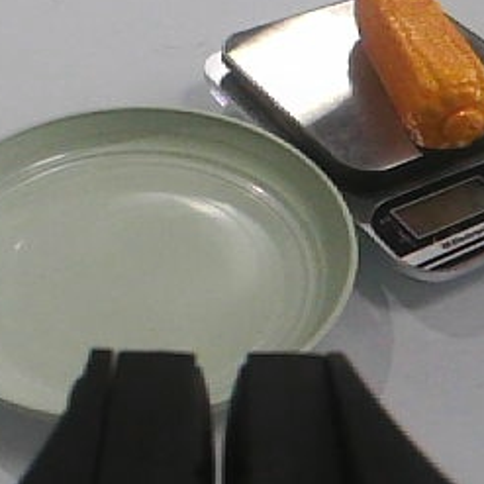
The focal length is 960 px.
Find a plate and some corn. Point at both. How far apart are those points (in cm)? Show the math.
Plate: at (136, 228), depth ≈ 46.0 cm
Corn: at (437, 81), depth ≈ 43.8 cm
Difference in the image plane ≈ 15.5 cm
Depth difference = 46.0 - 43.8 = 2.2 cm
Total distance = sqrt(difference in the image plane^2 + depth difference^2) = sqrt(15.5^2 + 2.2^2) = 15.7 cm
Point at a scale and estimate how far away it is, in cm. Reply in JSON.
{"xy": [441, 208], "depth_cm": 44.7}
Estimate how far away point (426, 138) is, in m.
0.447
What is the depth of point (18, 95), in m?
0.564
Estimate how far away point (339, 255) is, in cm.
42.0
